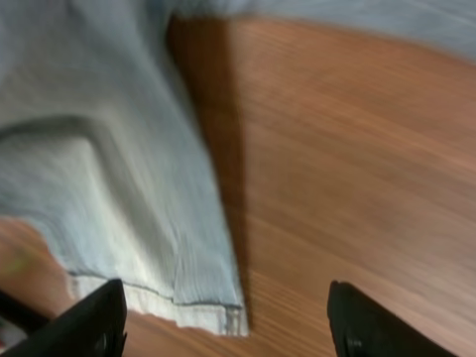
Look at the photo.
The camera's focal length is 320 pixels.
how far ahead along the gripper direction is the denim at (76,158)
Roughly 17.1 cm.
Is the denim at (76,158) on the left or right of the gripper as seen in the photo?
Left.
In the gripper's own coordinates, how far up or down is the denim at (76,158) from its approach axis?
Down: 2.3 cm.
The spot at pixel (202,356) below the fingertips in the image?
Yes.
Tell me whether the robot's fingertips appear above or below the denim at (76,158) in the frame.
Below.
